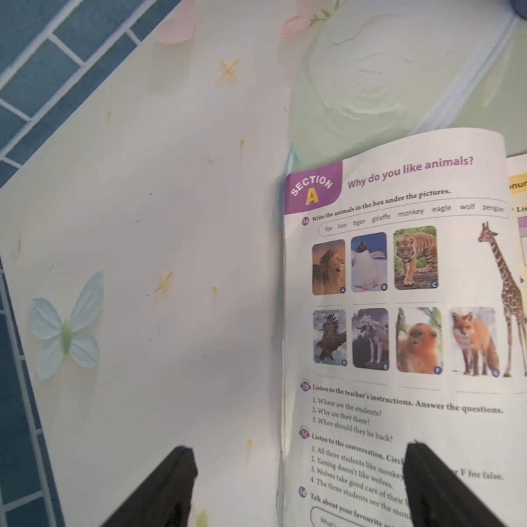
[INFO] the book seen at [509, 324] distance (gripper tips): 13.3 cm
